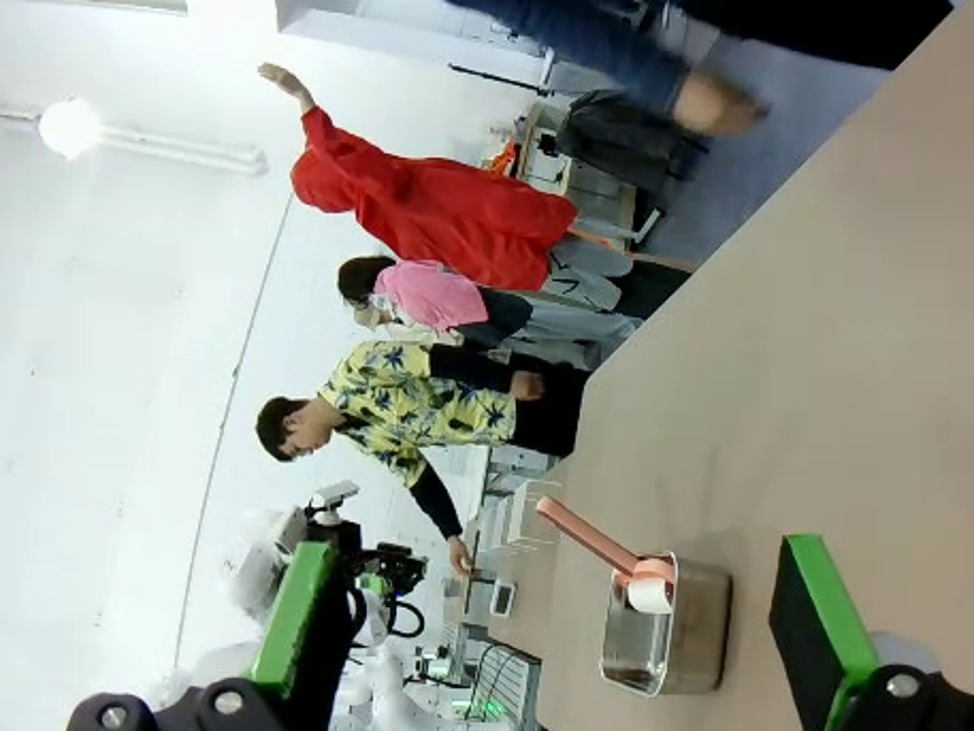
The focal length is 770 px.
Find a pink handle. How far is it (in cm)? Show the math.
Location: (610, 553)
Edges: (538, 501), (634, 568)
Apparent size = √((634 - 538)² + (568 - 501)²) = 117 px
True size ≈ 11.2 cm
Distance = focal length × true size / apparent size = 770 × 11.2 / 117 = 73.7 cm
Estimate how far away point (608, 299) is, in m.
2.557
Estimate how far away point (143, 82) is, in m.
3.901
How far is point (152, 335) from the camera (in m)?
4.237
